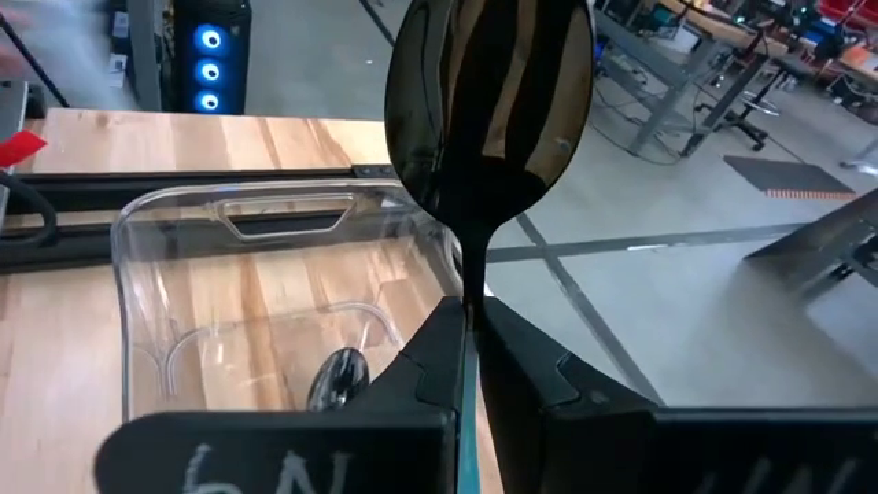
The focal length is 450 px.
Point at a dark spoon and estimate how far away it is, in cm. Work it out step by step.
Position in the image: (489, 77)
Edge pixels: (394, 164), (567, 164)
Apparent size = 567 - 394 = 173 px
Real size ≈ 3.7 cm
Distance from the camera = focal length · real size / apparent size = 450 · 3.7 / 173 = 9.6 cm
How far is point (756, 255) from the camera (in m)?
2.410
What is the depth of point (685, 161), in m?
3.090
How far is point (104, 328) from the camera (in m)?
0.264
